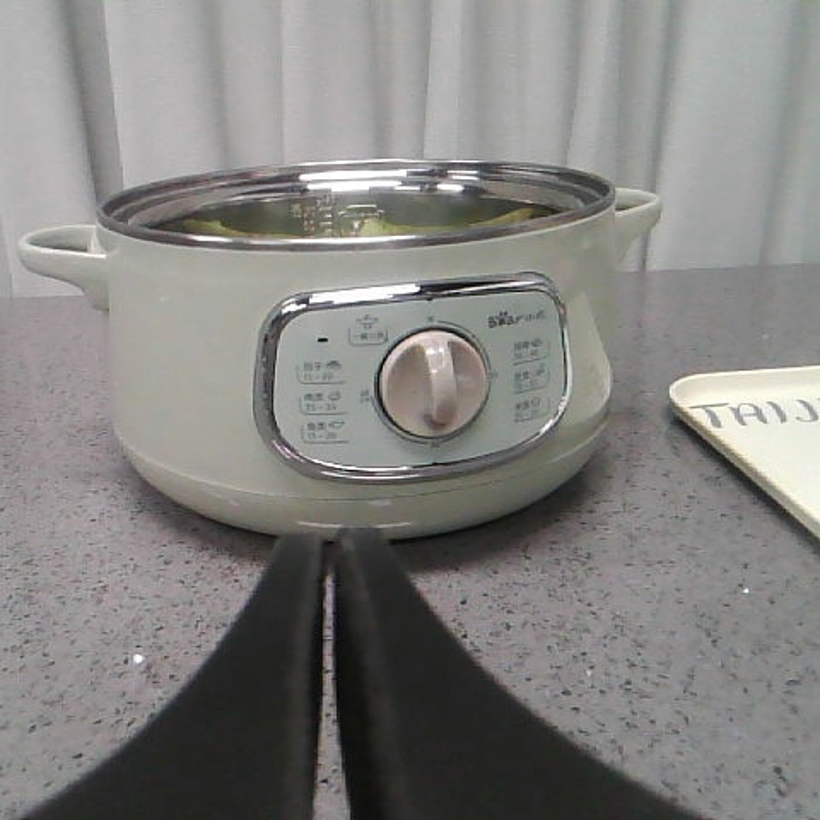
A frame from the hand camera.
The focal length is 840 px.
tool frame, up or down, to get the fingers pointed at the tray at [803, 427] Move the gripper down.
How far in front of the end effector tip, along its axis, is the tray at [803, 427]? Roughly 29.1 cm.
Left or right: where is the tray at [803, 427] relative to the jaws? I'd say right.
